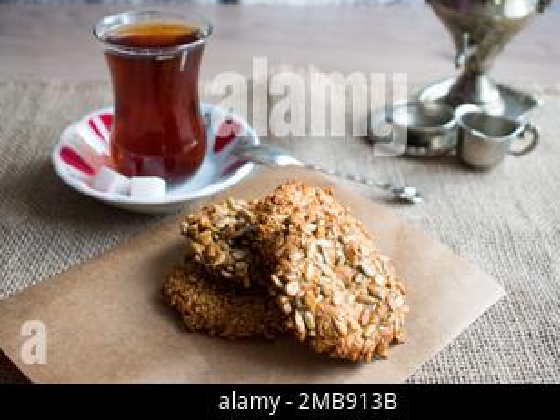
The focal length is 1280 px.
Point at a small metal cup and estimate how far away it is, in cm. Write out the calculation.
Pixel: (491, 137)
Endpoints: (460, 135), (539, 140)
Span in pixels = √((539 − 460)² + (140 − 135)²) = 79 px
Actual span ≈ 4.4 cm
Depth = focal length × actual span ÷ span in pixels = 1280 × 4.4 ÷ 79 = 71.3 cm
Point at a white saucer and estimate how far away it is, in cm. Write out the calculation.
Pixel: (97, 155)
Endpoints: (51, 160), (250, 162)
Span in pixels = √((250 − 51)² + (162 − 160)²) = 199 px
Actual span ≈ 10.8 cm
Depth = focal length × actual span ÷ span in pixels = 1280 × 10.8 ÷ 199 = 69.5 cm
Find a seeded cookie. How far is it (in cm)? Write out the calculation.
Pixel: (330, 275)
Endpoints: (273, 191), (382, 355)
Span in pixels = √((382 − 273)² + (355 − 191)²) = 197 px
Actual span ≈ 8.8 cm
Depth = focal length × actual span ÷ span in pixels = 1280 × 8.8 ÷ 197 = 57.2 cm
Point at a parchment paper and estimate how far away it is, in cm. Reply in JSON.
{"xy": [160, 348], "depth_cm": 56.1}
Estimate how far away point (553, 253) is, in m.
0.637
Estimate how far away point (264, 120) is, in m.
0.763
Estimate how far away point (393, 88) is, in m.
0.813
